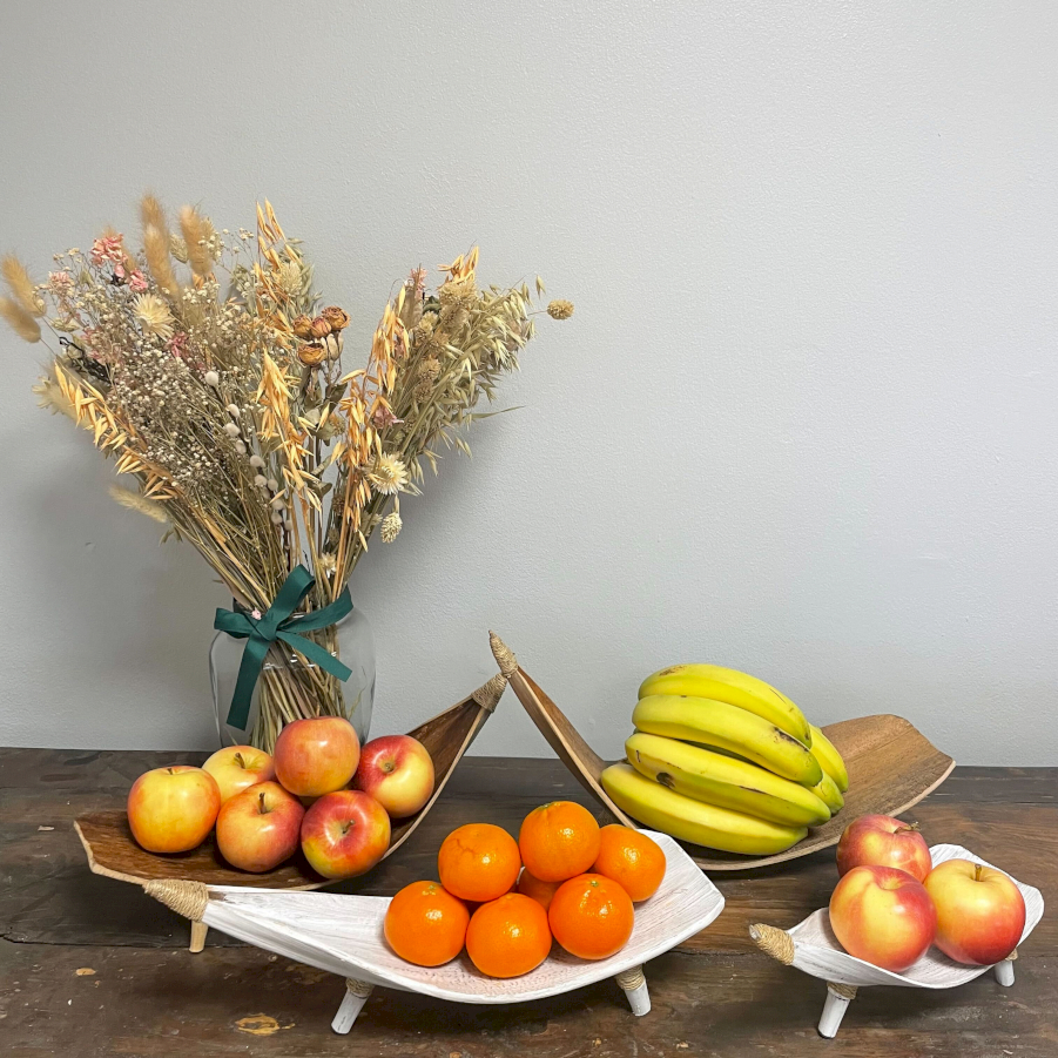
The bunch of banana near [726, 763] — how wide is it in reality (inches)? About 7.9 in.
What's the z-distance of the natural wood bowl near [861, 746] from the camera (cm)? About 141.3 cm.
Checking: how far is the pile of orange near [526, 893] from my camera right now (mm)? About 1119 mm.
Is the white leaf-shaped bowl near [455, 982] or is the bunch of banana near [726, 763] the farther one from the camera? The bunch of banana.
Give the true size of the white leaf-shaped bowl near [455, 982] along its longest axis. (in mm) About 424 mm.
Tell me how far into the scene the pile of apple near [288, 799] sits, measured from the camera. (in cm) About 120.7 cm.
